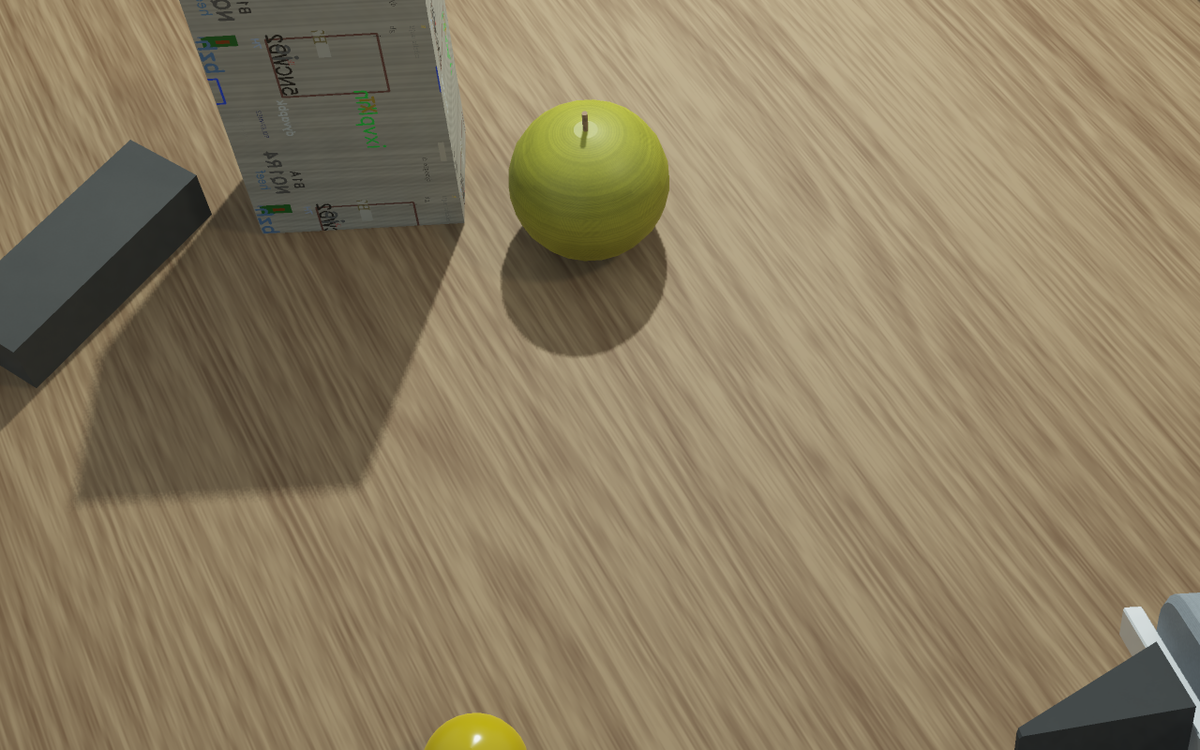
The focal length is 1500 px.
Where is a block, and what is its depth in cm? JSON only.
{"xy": [92, 257], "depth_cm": 67.2}
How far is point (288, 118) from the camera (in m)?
0.65
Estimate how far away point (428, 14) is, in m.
0.60
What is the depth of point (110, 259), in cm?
67.1
